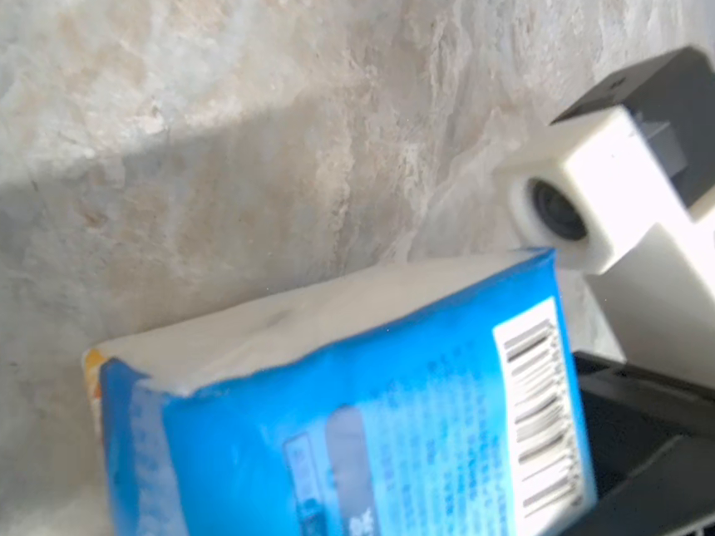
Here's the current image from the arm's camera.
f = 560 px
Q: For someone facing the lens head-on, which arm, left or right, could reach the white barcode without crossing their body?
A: left
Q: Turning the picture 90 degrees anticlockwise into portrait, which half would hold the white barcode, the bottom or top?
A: top
